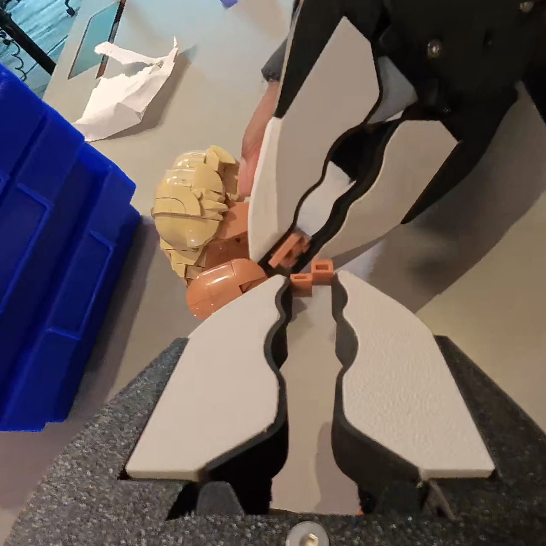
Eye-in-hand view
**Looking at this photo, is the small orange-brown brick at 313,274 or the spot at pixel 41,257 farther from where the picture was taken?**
spot at pixel 41,257

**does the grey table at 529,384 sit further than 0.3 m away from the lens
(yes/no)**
no

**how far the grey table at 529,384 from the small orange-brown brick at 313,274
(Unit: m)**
0.117

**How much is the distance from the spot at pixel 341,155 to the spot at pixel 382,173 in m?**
0.033

